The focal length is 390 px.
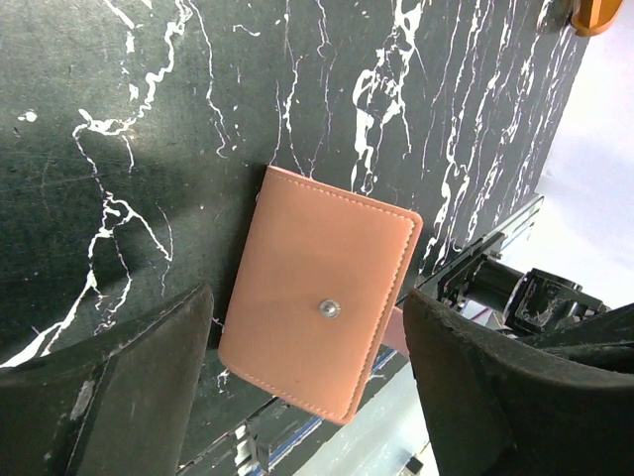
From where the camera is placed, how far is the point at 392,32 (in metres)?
0.219

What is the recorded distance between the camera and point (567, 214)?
69.1cm

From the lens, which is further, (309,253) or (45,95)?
(309,253)

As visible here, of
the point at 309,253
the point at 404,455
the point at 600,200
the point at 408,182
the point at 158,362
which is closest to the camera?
the point at 158,362

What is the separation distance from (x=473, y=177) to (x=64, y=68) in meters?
0.382

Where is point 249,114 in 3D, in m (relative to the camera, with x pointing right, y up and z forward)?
(-0.026, 0.055, 0.169)

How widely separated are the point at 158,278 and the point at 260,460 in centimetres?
20.8

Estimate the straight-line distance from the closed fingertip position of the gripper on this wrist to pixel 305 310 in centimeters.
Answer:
3.4

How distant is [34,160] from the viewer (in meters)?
0.117

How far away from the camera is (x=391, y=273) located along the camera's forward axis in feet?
0.548

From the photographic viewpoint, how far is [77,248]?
13.7cm

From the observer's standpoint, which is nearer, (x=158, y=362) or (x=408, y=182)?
(x=158, y=362)

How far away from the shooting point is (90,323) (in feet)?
0.498

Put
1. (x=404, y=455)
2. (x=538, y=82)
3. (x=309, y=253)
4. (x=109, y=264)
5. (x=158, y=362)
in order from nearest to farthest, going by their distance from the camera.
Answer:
(x=158, y=362), (x=109, y=264), (x=309, y=253), (x=538, y=82), (x=404, y=455)

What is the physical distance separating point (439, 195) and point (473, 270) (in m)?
0.197

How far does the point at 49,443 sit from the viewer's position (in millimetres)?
61

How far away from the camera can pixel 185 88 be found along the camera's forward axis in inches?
5.65

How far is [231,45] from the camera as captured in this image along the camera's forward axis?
0.150 metres

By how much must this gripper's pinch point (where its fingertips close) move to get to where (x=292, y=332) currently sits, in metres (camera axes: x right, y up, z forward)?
(-0.006, -0.025, 0.035)

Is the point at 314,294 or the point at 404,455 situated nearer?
the point at 314,294

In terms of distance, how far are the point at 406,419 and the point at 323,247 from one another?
0.553 meters

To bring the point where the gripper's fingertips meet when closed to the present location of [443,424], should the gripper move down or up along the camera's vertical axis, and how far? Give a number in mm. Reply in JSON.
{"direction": "down", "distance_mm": 30}

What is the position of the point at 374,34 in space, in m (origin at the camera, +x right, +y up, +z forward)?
(0.035, 0.111, 0.208)

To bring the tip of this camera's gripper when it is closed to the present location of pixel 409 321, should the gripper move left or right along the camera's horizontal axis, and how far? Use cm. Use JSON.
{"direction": "right", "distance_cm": 3.7}

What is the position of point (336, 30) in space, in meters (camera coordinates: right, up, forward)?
(0.013, 0.102, 0.187)

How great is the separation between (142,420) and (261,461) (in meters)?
0.252

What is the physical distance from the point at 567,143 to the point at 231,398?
0.685 m
